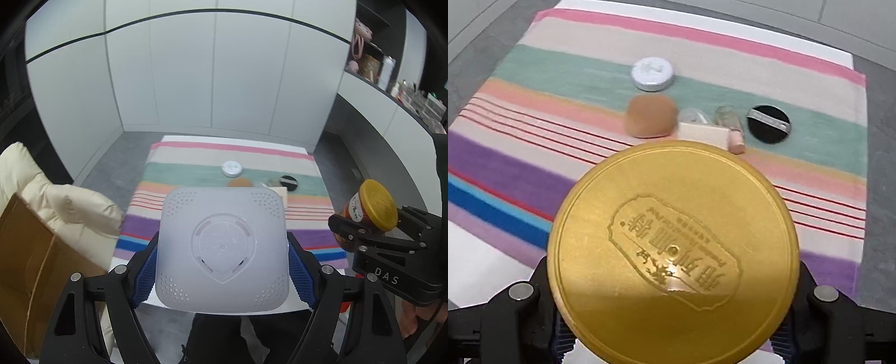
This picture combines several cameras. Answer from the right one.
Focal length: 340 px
Of point (682, 247) and the striped cloth seen at (612, 51), is the latter farther from the camera?
Answer:
Yes
In terms of distance to the camera, which is greater: the brown puff seen at (650, 117) or the gold lid seen at (675, 261)?
Answer:
The brown puff
Given the black round compact seen at (769, 124) and point (625, 41), return the one closer to the camera.
Answer:
The black round compact seen at (769, 124)
